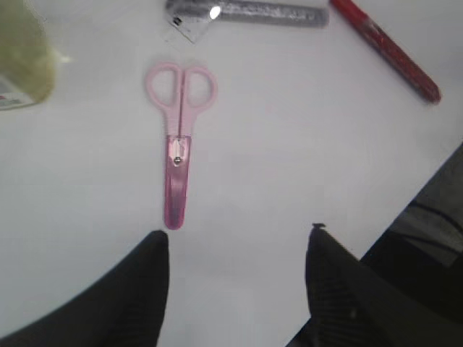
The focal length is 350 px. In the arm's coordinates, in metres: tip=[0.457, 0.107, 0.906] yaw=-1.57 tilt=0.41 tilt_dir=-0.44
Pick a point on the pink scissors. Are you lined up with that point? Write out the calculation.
Pink scissors: pixel (179, 138)
Going straight down, the gripper lands at: (199, 204)
Error right in the picture ≈ -0.015 m
Error up in the picture ≈ 0.049 m
Picture right, in the arm's axes = (cos(yaw), sin(yaw)) = (cos(-1.57), sin(-1.57)) = (0.001, -1.000)
Picture up, in the arm's axes = (-sin(yaw), cos(yaw)) = (1.000, 0.001)
Move = error right × picture right + error up × picture up = -0.015 × (0.001, -1.000) + 0.049 × (1.000, 0.001) = (0.049, 0.015) m
New position = tip + move = (0.457, 0.107) + (0.049, 0.015) = (0.506, 0.122) m
Length of the move = √(0.049² + 0.015²) = 0.051 m
Lined up (within 0.02 m)? 0.051 ≥ 0.02, so no
